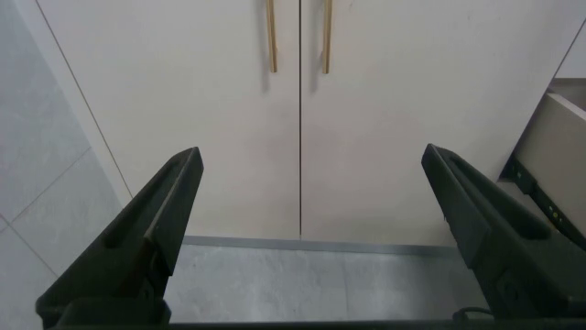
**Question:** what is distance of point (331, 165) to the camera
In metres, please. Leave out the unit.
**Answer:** 0.622

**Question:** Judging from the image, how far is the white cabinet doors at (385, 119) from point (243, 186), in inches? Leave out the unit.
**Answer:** 13.2

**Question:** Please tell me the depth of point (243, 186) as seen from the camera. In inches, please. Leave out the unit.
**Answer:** 26.6

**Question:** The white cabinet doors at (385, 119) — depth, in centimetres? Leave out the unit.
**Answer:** 54.5

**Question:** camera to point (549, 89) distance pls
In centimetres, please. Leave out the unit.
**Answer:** 50.7

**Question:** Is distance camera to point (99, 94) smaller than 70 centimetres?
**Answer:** Yes

